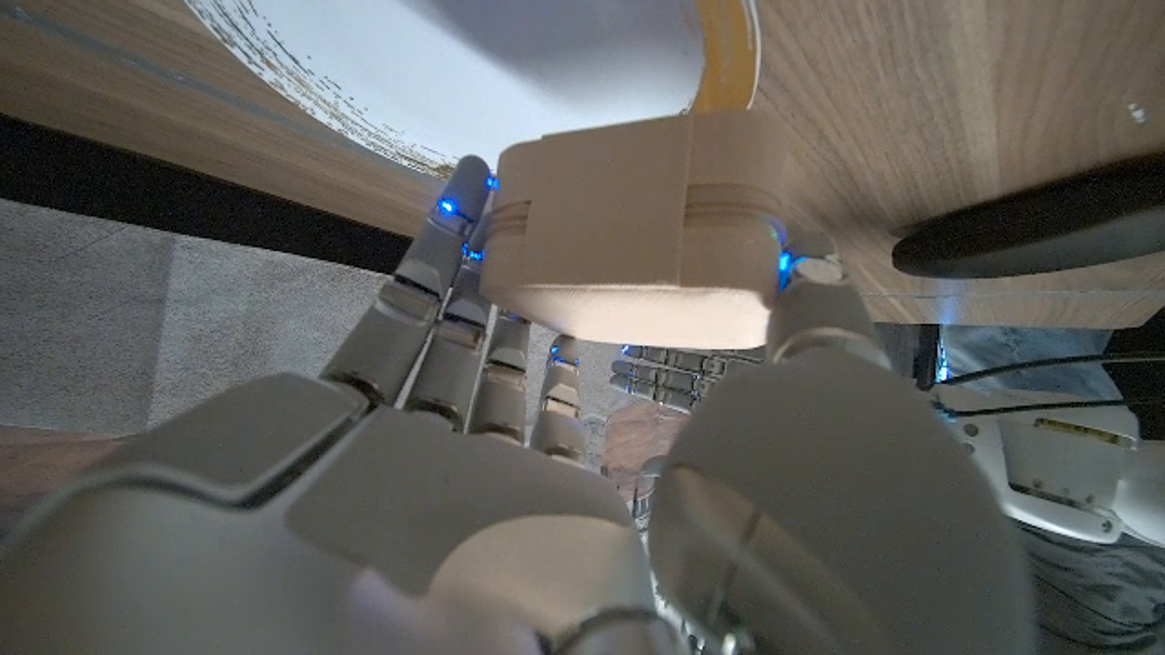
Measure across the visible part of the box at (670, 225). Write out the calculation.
Physical size ~ 8.0 cm
Opposite edges: (491, 212), (771, 233)
Size in pixels = sqrt((771 - 491)**2 + (233 - 212)**2) = 281 px
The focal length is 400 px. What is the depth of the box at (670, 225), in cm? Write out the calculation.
Distance from the camera = focal length * physical size / size in pixels = 400 * 8.0 / 281 = 11.4 cm
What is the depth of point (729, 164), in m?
0.101
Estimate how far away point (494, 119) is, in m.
0.256
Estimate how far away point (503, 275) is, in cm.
12.3
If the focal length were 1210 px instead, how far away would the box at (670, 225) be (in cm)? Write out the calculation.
Distance from the camera = focal length * physical size / size in pixels = 1210 * 8.0 / 281 = 34.4 cm
